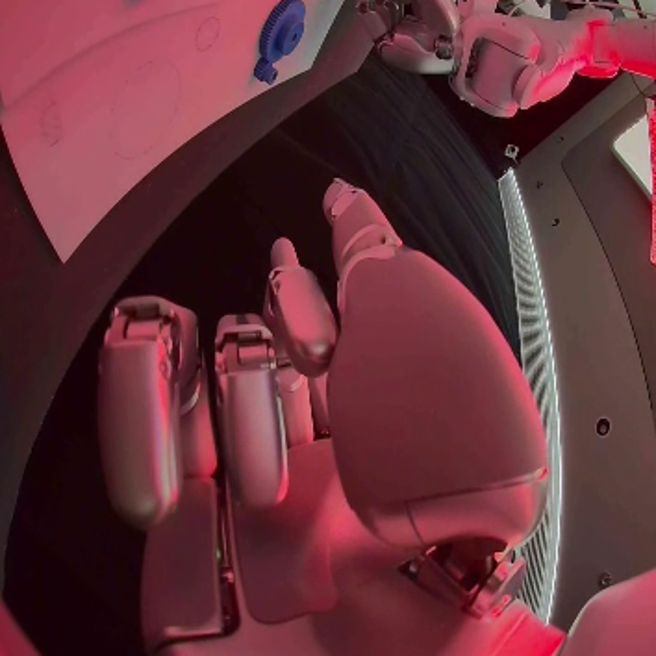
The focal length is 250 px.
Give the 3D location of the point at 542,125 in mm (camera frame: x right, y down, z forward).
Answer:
(2208, -1638, 1602)

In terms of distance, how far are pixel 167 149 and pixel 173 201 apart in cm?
9.6

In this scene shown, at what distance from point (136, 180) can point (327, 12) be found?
0.956 feet

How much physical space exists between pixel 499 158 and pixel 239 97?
2809 mm

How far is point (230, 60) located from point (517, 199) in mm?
2660

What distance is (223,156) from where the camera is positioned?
0.307 meters

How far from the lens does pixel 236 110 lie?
25.7cm

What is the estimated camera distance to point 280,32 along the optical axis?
17.1 cm

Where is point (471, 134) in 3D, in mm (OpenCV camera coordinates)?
(1422, -1530, 1902)

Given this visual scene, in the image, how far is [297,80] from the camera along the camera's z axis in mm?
340

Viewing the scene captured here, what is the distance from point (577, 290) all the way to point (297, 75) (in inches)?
74.15

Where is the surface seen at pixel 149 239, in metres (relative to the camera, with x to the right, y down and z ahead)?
(-0.217, -0.077, 0.250)

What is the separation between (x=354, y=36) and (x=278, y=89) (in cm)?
26.4

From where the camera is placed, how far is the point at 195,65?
13.3cm

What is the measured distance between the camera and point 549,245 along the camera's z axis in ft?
4.624

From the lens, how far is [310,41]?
0.255m

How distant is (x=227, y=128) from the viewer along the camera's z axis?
0.878 ft

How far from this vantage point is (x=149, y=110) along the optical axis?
0.124 m
